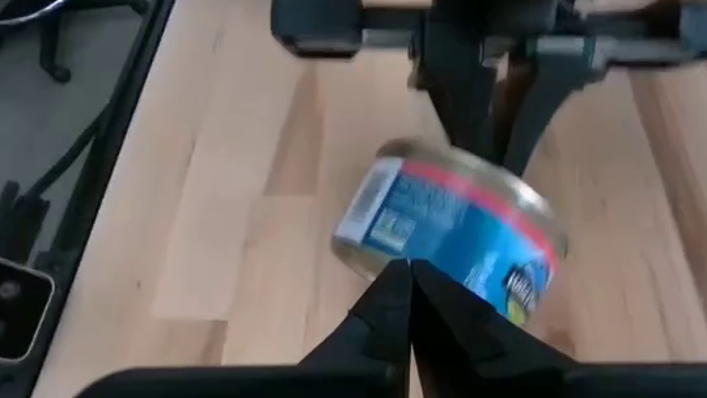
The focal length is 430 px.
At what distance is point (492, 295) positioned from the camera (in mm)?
129

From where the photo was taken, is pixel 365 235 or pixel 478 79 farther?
pixel 478 79

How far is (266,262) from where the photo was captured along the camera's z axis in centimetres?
22.5

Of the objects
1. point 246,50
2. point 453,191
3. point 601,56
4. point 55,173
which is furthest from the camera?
point 246,50

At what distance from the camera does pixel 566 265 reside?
198mm

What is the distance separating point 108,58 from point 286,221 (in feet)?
5.133

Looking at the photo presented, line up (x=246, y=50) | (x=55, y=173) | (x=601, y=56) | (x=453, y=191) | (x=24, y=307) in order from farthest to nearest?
(x=246, y=50) > (x=55, y=173) > (x=24, y=307) > (x=601, y=56) > (x=453, y=191)

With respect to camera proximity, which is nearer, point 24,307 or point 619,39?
point 619,39

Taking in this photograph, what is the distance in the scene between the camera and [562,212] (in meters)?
0.211

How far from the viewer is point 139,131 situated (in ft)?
0.934

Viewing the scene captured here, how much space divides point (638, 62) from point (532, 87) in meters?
0.049

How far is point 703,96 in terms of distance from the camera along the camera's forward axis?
22.9cm

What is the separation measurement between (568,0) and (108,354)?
0.859 ft

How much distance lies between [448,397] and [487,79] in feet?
0.419

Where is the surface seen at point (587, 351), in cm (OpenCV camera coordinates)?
(10.3, 6.7, 18.0)

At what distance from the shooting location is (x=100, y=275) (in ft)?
0.780

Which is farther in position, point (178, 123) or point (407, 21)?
point (178, 123)

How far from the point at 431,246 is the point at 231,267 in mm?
133

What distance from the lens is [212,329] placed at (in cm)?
21.3

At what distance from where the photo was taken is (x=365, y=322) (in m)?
0.070

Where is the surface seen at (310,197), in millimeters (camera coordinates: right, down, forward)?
(-24, -1, 240)

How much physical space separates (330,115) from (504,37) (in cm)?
12.9

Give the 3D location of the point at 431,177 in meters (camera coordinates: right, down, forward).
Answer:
(0.025, -0.007, 0.136)
